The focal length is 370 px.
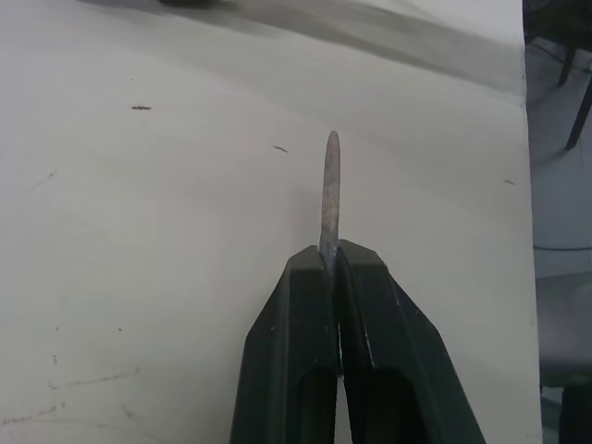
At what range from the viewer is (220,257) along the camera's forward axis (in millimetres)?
117

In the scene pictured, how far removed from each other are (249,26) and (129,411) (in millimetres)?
197

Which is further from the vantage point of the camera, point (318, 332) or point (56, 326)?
point (56, 326)

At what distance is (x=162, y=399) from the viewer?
0.298ft

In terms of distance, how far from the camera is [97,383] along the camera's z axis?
92mm

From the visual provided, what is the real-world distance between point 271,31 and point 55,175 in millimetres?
139

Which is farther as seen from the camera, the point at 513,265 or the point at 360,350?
the point at 513,265

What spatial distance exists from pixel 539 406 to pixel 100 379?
119 millimetres

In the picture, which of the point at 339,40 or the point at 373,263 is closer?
the point at 373,263

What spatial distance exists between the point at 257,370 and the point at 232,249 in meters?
0.061

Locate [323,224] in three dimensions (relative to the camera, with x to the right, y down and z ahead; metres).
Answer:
(0.008, 0.001, 0.104)

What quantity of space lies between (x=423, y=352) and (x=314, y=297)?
21mm

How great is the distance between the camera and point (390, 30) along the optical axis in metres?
0.223

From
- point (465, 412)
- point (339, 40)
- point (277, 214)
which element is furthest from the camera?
point (339, 40)

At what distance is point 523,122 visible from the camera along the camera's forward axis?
184mm

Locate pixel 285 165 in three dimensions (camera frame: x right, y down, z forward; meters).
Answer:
(-0.004, -0.022, 0.141)

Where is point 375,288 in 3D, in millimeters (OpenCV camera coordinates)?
(15, 13, 70)

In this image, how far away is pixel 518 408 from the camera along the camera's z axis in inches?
3.86

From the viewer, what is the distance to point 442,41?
8.83 inches

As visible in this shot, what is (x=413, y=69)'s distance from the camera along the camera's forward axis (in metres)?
0.201

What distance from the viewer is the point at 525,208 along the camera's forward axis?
0.148 metres

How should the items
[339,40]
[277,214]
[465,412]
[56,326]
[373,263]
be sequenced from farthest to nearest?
[339,40] → [277,214] → [56,326] → [373,263] → [465,412]

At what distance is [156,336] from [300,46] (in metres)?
0.167
